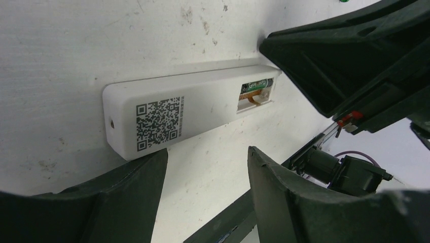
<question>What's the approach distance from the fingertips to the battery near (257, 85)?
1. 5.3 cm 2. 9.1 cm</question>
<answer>1. 5.3 cm</answer>
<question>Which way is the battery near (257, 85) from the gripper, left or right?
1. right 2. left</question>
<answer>1. right</answer>
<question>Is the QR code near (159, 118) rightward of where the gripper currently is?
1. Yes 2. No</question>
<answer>2. No</answer>
